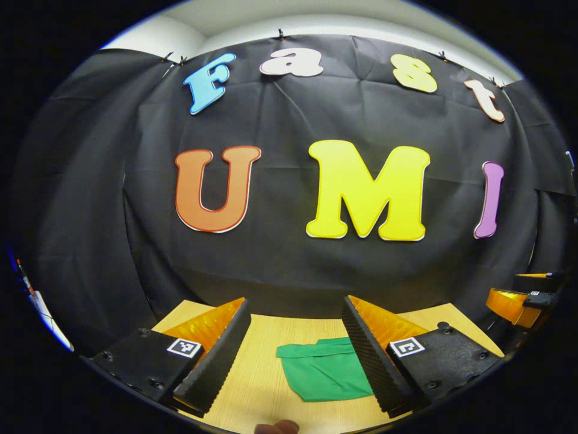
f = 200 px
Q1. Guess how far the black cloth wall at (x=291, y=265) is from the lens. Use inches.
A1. 20.1 in.

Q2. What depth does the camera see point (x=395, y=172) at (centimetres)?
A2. 45.8 cm.

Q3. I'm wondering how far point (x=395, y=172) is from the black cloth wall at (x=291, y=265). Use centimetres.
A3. 41.1 cm.

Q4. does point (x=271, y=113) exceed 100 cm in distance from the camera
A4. No.

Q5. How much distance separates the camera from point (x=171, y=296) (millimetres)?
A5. 573 mm.

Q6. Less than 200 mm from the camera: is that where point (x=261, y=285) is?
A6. No.

